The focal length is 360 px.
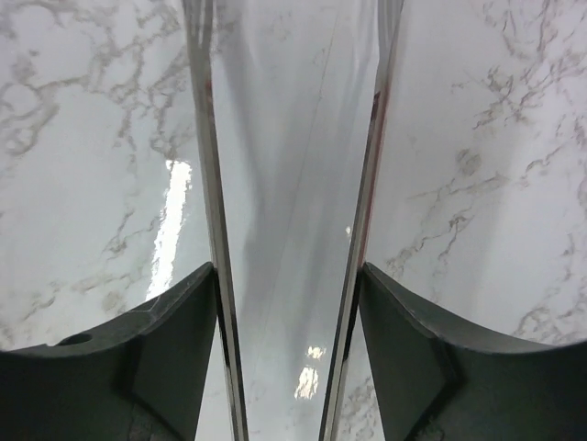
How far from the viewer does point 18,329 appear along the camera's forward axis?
18.5 cm

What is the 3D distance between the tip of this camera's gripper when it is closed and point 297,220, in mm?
39

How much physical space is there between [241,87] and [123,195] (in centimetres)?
7.9

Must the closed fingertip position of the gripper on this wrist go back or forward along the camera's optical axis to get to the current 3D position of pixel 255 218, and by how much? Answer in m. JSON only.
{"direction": "forward", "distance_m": 0.032}

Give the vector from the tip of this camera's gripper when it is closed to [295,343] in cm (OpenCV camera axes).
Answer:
(0.4, 4.3, 3.9)

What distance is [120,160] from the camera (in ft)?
0.578

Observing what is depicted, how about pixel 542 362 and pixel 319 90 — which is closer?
pixel 542 362

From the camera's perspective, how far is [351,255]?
0.184 metres

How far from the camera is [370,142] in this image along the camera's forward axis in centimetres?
17.8

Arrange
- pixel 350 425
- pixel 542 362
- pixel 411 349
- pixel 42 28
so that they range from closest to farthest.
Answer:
pixel 542 362, pixel 411 349, pixel 42 28, pixel 350 425

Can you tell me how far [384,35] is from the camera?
0.172m

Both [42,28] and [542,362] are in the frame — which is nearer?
[542,362]

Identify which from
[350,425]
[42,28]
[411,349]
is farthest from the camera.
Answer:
[350,425]

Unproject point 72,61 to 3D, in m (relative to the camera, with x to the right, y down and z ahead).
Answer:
(-0.105, -0.077, 0.171)

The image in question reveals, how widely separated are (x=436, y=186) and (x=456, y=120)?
34 mm

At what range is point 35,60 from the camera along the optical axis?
0.170 meters

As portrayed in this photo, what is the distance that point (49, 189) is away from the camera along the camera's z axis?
177mm

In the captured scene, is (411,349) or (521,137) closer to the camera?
(411,349)

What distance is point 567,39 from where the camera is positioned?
0.572 ft

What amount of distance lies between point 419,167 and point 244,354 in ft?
0.432

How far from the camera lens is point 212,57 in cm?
17.2

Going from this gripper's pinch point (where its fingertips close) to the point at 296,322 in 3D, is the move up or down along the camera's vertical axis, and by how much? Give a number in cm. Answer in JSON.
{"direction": "down", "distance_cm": 3.2}

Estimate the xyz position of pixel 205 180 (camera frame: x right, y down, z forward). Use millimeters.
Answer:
(-43, -20, 178)

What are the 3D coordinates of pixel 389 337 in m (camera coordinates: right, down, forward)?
(0.028, 0.033, 0.102)

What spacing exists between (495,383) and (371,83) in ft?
0.505

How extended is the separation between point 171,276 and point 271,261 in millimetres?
52

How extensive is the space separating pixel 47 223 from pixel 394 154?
0.178 meters
